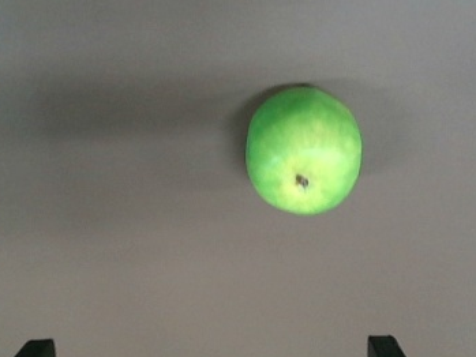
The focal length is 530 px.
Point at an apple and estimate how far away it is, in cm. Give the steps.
Pixel: (303, 158)
Opposite edges: (303, 86), (303, 214)
Size in pixels = 214 - 86 = 128 px
Physical size: about 8.6 cm
Distance = focal length * physical size / size in pixels = 530 * 8.6 / 128 = 35.6 cm
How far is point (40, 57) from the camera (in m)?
0.361
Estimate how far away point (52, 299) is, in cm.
46.7
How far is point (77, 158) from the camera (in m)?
0.399
